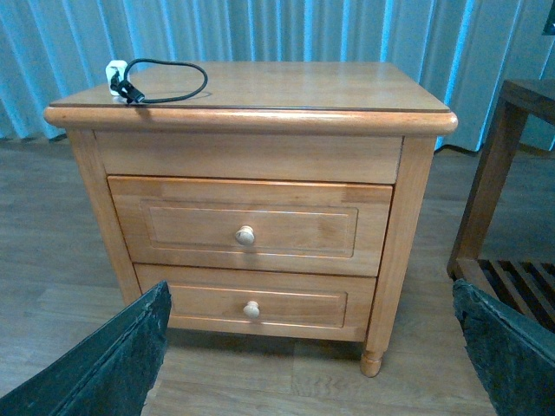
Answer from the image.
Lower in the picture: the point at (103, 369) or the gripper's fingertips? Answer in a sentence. The point at (103, 369) is lower in the picture.
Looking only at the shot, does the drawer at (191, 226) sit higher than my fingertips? Yes.
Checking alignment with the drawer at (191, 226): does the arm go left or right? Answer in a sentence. In the photo, the drawer at (191, 226) is found to the left of the gripper.
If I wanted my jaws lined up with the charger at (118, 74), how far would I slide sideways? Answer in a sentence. To line the gripper up with the charger at (118, 74), it needs to move 19.9 cm to the left.
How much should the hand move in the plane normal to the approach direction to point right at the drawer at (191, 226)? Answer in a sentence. The alignment correction needed for the drawer at (191, 226) in the gripper's own frame is 13.2 cm to the left and 19.3 cm down.
